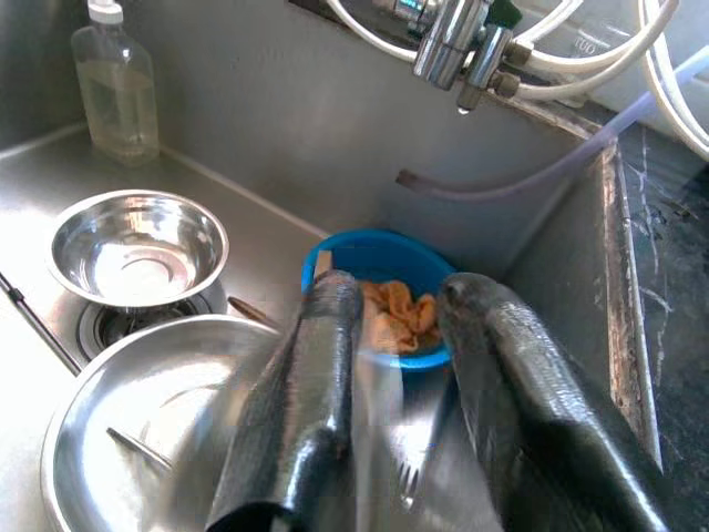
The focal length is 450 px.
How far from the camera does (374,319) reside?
0.41 meters

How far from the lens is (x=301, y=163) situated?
1.561 ft

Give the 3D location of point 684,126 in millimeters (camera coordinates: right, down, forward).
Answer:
(218, -91, 292)

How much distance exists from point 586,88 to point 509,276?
0.676ft

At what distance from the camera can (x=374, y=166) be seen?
438 mm

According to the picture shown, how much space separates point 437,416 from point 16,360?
1.097ft

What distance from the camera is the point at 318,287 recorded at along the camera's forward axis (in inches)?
3.60

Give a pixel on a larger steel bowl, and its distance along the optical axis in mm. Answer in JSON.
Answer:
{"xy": [144, 432], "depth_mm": 309}

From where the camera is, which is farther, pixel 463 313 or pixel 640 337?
pixel 640 337

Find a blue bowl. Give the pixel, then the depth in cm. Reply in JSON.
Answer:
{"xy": [381, 261], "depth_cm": 45.6}

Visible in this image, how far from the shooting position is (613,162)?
296 mm

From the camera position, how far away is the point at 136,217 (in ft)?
1.37

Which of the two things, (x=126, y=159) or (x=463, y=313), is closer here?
(x=463, y=313)

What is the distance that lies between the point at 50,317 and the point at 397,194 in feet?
1.07

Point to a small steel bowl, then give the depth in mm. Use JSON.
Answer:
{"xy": [137, 247], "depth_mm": 423}

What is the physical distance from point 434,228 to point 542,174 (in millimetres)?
119

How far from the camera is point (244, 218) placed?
50.5 centimetres

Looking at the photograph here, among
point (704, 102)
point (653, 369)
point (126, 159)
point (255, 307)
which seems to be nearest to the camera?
point (653, 369)

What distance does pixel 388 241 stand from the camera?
0.45m

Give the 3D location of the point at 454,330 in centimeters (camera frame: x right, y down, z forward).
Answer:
(1.9, 1.3, 8.7)
